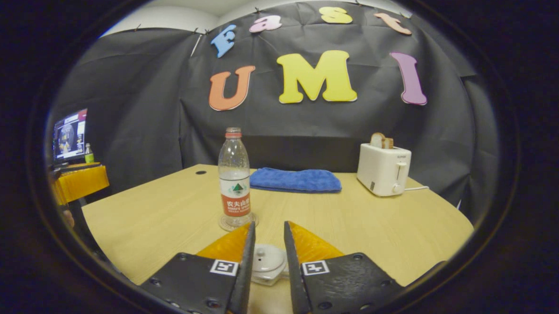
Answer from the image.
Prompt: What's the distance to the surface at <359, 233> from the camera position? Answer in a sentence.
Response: The surface at <359, 233> has a depth from the camera of 0.243 m.

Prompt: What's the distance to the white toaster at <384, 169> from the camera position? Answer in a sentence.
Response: The white toaster at <384, 169> has a depth from the camera of 0.363 m.

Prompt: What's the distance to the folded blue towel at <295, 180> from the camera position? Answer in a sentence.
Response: The folded blue towel at <295, 180> has a depth from the camera of 0.524 m.

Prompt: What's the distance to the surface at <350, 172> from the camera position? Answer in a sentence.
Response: The surface at <350, 172> has a depth from the camera of 0.626 m.

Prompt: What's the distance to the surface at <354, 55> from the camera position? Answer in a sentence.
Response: The surface at <354, 55> has a depth from the camera of 0.499 m.

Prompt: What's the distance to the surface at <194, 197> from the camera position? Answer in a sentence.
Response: The surface at <194, 197> has a depth from the camera of 0.411 m.

